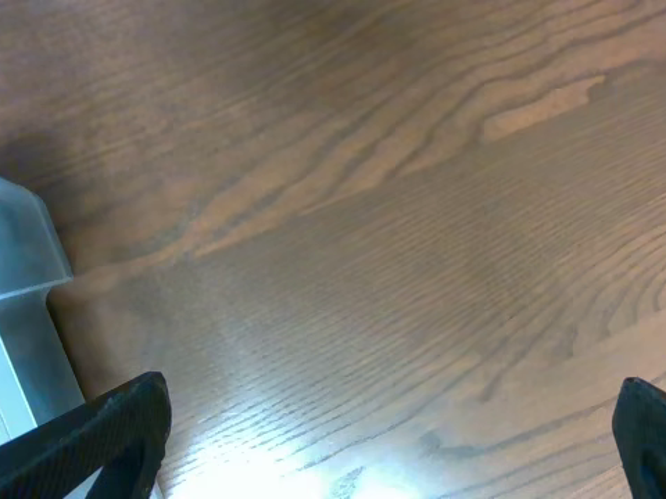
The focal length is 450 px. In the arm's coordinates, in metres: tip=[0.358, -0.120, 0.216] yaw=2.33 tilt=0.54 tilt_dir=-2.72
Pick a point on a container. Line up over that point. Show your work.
Container: pixel (7, 279)
Where the gripper would land: (329, 321)
Offset right in the picture ≈ -0.158 m
Offset up in the picture ≈ 0.028 m
Picture right, in the arm's axes = (cos(yaw), sin(yaw)) = (cos(2.33), sin(2.33)) = (-0.688, 0.725)
Picture up, in the arm's axes = (-sin(yaw), cos(yaw)) = (-0.725, -0.688)
Move = offset right × picture right + offset up × picture up = -0.158 × (-0.688, 0.725) + 0.028 × (-0.725, -0.688) = (0.088, -0.134) m
Target = tip + move = (0.358, -0.120) + (0.088, -0.134) = (0.446, -0.254) m
Length of the move = √(0.088² + (-0.134)²) = 0.160 m
Lined up before the move (within 0.02 m)? 0.160 ≥ 0.02, so no
